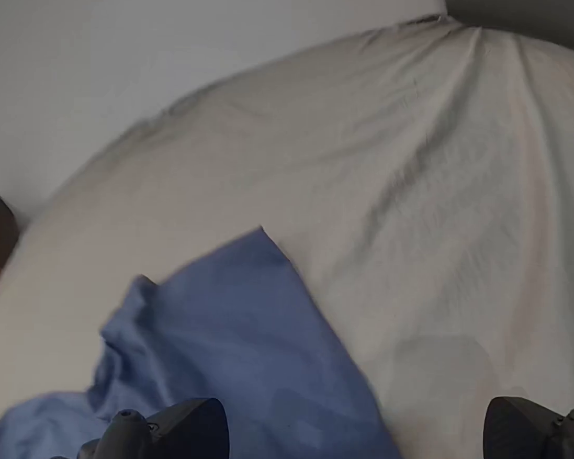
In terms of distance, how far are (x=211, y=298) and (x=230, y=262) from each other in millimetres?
30

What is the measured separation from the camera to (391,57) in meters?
0.523

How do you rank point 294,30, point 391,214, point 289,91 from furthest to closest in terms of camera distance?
point 294,30, point 289,91, point 391,214

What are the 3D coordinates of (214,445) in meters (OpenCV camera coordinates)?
(-0.031, 0.075, 0.088)

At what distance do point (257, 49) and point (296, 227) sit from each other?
990mm

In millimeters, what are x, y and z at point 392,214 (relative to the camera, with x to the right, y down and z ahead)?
(75, -12, 204)

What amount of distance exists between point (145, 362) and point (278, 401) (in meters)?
0.103

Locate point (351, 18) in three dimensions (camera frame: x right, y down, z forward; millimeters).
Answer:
(181, -771, 895)

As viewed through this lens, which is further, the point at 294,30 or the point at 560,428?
the point at 294,30

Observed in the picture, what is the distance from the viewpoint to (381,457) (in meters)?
0.099

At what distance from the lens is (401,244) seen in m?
0.182

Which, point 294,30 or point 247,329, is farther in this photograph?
point 294,30

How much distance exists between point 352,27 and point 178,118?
67.6 centimetres

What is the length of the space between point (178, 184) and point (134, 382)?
11.60 inches

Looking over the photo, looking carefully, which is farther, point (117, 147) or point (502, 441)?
point (117, 147)

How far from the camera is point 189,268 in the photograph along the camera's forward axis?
23.7cm

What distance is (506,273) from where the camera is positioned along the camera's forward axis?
5.27 inches

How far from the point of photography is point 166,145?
24.61 inches

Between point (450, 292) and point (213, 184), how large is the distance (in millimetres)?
297

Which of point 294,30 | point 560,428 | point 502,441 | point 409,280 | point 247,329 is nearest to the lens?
point 560,428

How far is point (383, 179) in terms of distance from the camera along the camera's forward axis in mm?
236

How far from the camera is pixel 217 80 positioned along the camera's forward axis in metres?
1.036

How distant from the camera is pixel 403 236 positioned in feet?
0.611
